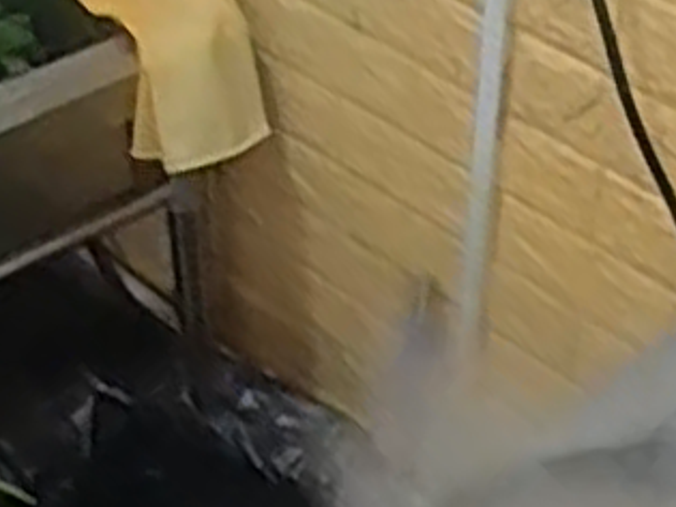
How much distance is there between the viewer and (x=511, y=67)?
104.3cm

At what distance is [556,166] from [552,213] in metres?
0.05

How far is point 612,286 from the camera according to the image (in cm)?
108.7

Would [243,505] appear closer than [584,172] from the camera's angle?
No

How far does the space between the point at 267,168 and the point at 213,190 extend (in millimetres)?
59

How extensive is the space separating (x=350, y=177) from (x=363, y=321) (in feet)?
0.46

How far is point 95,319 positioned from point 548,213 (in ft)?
2.21

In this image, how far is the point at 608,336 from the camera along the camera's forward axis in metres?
1.11

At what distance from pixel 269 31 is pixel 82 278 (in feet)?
1.55

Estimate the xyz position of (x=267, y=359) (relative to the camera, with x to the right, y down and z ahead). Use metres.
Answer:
(-0.066, 0.100, 1.350)

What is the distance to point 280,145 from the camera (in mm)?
1258

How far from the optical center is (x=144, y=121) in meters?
1.19

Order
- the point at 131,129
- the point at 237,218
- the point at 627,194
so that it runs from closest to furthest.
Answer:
the point at 627,194, the point at 131,129, the point at 237,218

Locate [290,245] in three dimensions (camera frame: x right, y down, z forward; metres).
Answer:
(-0.042, -0.007, 1.295)

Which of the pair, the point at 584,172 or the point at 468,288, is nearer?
the point at 584,172

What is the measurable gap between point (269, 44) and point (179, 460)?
0.39m

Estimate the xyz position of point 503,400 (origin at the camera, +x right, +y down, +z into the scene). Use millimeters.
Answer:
(138, 123, 1198)

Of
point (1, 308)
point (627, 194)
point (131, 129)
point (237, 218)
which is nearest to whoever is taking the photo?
point (627, 194)

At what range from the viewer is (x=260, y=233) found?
1304mm

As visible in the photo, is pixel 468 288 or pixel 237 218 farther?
pixel 237 218

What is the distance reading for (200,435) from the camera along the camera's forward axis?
51.29 inches

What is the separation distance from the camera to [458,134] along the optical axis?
1.16m

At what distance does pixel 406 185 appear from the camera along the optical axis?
1.21 m
